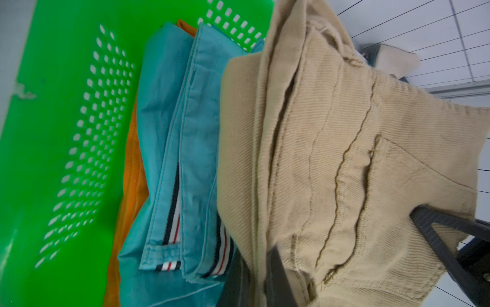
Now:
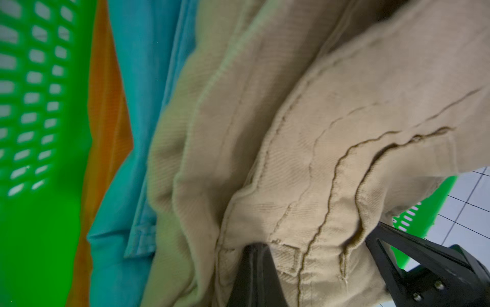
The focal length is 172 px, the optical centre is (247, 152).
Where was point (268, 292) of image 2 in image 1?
on the gripper
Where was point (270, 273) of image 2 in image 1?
on the gripper
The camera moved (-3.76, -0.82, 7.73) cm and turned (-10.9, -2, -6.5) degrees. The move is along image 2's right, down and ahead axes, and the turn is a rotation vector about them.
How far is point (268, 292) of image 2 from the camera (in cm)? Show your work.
Match in image 1: it moves with the camera, so can't triangulate
Estimated depth ≈ 6.3 cm
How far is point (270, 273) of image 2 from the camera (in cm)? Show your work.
Match in image 1: it moves with the camera, so can't triangulate
Estimated depth ≈ 7.2 cm
